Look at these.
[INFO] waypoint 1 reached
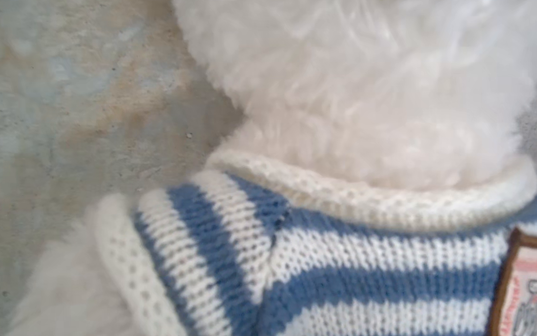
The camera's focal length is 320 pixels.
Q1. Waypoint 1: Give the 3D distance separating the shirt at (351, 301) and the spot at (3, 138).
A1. 0.132 meters

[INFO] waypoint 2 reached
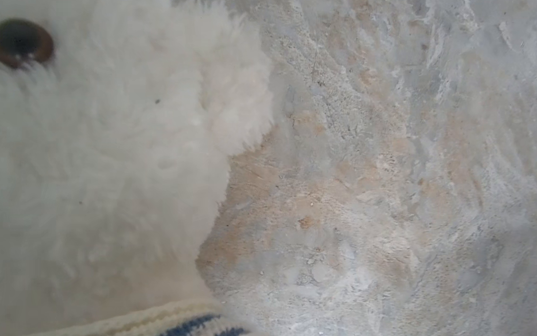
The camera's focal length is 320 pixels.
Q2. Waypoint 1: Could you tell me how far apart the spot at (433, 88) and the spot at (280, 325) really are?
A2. 0.059 meters

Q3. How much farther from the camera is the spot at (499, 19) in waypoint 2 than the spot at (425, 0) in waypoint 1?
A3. 0.199 meters

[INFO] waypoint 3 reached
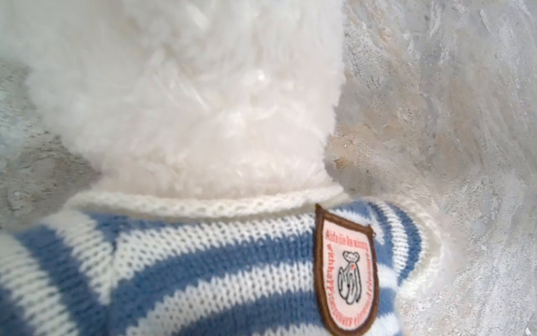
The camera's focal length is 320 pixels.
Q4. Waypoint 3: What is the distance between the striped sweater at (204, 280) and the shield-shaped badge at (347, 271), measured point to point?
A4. 0.043 meters

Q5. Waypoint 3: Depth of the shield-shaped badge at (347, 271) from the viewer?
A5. 0.093 meters

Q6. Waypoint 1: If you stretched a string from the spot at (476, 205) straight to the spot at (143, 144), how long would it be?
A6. 0.119 meters

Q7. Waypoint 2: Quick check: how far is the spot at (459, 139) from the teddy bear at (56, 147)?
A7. 0.249 meters

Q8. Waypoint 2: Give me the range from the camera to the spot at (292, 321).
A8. 0.190 meters

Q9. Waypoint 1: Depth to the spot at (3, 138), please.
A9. 0.126 meters

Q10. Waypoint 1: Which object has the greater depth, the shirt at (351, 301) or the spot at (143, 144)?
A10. the spot at (143, 144)

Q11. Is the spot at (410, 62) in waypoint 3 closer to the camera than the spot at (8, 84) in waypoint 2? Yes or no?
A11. no

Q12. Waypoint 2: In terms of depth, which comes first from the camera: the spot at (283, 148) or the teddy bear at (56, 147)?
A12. the teddy bear at (56, 147)

